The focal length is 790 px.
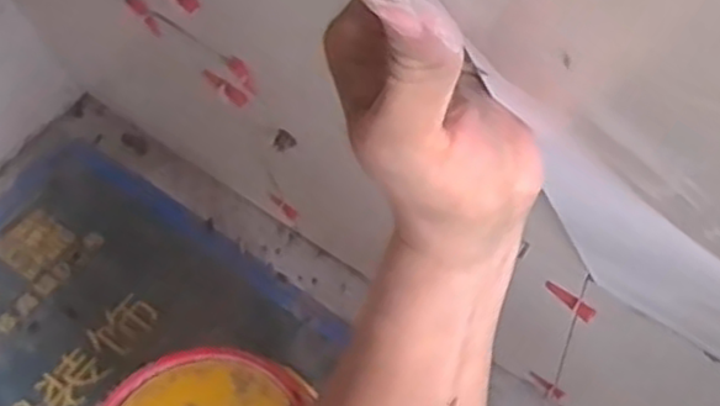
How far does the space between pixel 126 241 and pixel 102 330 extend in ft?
0.623

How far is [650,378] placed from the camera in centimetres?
131.7

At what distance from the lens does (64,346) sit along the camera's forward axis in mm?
1655

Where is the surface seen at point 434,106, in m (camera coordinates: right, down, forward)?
(0.024, -0.029, 0.247)

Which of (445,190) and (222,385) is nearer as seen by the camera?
(445,190)

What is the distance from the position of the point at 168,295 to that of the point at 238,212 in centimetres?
21.1

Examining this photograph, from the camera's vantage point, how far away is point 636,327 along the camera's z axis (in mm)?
1293

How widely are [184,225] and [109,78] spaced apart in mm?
425

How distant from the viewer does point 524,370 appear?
4.591 feet

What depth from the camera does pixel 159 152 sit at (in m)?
1.879

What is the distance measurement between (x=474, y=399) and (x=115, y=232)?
1450 millimetres

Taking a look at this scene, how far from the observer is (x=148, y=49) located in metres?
1.916

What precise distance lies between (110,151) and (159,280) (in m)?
0.388

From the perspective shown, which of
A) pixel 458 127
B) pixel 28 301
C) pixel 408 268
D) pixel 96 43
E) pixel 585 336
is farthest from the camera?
pixel 96 43

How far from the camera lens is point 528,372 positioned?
139.9 cm

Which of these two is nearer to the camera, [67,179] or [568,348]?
[568,348]

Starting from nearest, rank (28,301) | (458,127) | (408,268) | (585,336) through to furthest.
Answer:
(458,127) → (408,268) → (585,336) → (28,301)

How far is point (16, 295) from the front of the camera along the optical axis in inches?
66.24

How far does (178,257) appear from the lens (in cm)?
169.7

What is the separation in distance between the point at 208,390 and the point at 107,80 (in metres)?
0.961

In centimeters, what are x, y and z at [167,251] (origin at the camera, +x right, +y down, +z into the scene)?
(-37.4, 10.0, 170.0)

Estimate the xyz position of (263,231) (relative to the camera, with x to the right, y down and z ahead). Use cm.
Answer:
(-18.7, 6.0, 168.1)
